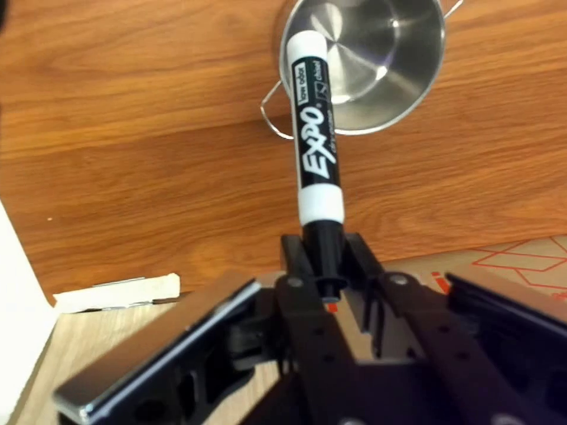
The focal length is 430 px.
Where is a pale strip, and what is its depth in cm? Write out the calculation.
Pixel: (119, 294)
Edges: (55, 305), (180, 285)
Size in the image = sqrt((180 - 55)^2 + (305 - 285)^2) = 127 px
Actual size: about 11.9 cm
Distance from the camera = focal length * actual size / size in the image = 430 * 11.9 / 127 = 40.3 cm
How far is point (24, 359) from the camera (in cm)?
43.2
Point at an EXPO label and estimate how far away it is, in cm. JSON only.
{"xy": [313, 130], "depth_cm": 17.6}
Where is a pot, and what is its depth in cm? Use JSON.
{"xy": [387, 88], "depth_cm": 29.2}
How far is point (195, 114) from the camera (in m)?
0.327
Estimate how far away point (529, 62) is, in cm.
31.6
